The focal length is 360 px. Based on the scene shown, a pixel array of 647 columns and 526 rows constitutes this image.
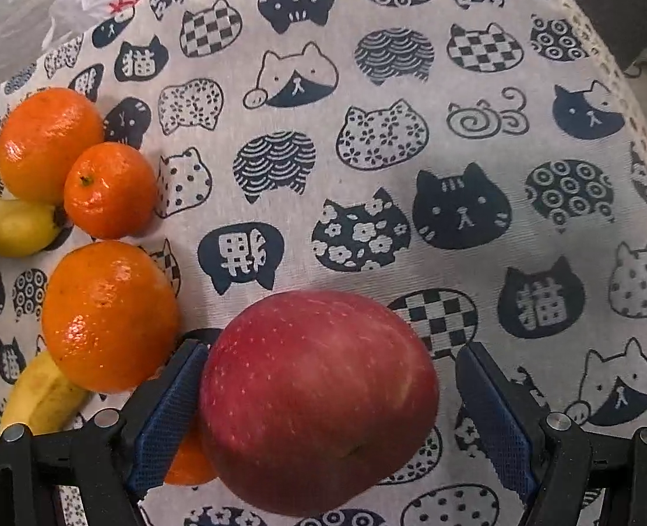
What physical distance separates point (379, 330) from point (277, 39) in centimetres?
16.0

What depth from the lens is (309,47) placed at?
0.540 ft

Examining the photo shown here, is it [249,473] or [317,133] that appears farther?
[317,133]

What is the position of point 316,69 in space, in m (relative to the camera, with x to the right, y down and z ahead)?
(-0.004, -0.100, 0.167)

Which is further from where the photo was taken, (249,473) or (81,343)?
(81,343)

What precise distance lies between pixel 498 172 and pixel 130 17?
0.24 meters

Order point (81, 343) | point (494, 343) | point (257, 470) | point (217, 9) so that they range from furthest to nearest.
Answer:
point (217, 9) → point (494, 343) → point (81, 343) → point (257, 470)

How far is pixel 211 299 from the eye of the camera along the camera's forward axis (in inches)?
6.13

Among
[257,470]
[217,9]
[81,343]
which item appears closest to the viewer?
[257,470]

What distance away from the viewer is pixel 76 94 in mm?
146

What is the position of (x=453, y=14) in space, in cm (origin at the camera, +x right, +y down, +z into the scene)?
(7.0, -13.4, 15.2)

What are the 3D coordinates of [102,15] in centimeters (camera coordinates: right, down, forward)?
(-39.4, -43.1, 43.1)

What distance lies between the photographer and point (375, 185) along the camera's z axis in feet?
0.51

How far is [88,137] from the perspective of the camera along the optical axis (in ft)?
0.49

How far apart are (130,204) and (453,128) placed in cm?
15.0

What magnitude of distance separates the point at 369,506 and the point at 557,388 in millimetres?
94

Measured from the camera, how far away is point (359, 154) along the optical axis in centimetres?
15.8

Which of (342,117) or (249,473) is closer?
(249,473)

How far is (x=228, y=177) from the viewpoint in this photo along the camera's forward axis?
168 mm

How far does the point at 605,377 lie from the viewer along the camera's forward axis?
113mm

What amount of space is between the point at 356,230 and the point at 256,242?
1.76 inches

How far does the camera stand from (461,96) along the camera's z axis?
0.15m

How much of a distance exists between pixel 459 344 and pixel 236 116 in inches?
5.99
